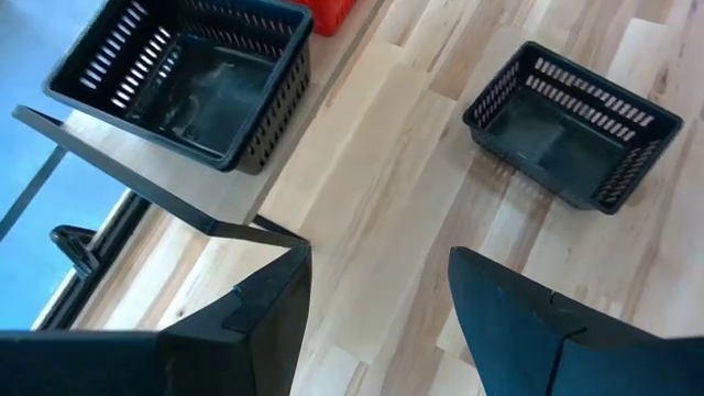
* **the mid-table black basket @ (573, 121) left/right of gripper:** right
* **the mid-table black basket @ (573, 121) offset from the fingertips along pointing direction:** 289 mm
